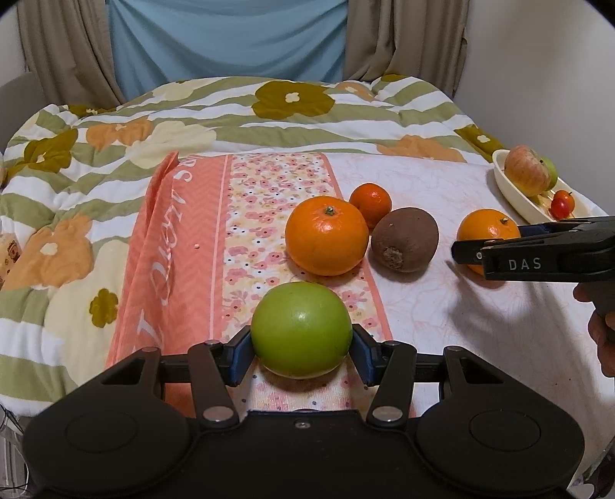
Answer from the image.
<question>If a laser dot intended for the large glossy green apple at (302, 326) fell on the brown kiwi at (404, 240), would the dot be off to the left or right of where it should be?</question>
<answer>Right.</answer>
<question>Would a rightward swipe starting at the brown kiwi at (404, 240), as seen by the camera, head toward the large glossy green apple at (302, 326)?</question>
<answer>No.</answer>
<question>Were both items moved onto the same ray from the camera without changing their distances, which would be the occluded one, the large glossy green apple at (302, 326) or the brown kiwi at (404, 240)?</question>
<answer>The brown kiwi.</answer>
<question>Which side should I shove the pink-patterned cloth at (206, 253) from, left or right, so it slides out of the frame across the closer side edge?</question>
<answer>Right.</answer>
